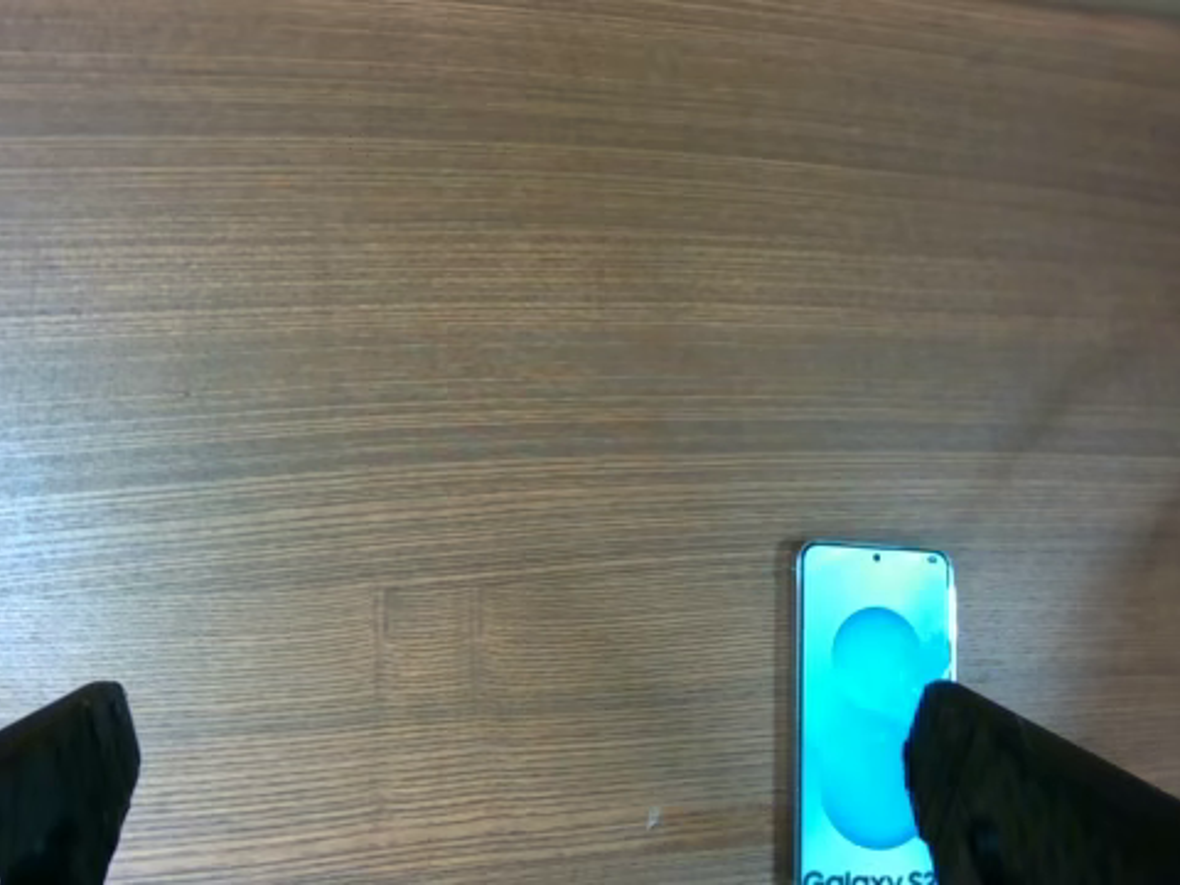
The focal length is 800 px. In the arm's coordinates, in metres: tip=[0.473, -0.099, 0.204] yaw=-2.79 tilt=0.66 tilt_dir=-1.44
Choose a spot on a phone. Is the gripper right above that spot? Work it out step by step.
Phone: pixel (878, 598)
Where the gripper would land: (430, 635)
Error right in the image ≈ 0.185 m
Error up in the image ≈ 0.014 m
Image right, in the arm's axes = (cos(yaw), sin(yaw)) = (cos(-2.79), sin(-2.79)) = (-0.939, -0.344)
Image up, in the arm's axes = (-sin(yaw), cos(yaw)) = (0.344, -0.939)
Move = error right * image right + error up * image up = 0.185 * (-0.939, -0.344) + 0.014 * (0.344, -0.939) = (-0.169, -0.077) m
Target = tip + move = (0.473, -0.099) + (-0.169, -0.077) = (0.304, -0.176) m
Length of the move = sqrt((-0.169)^2 + (-0.077)^2) = 0.186 m
Lined up (within 0.02 m)? 0.186 >= 0.02, so no
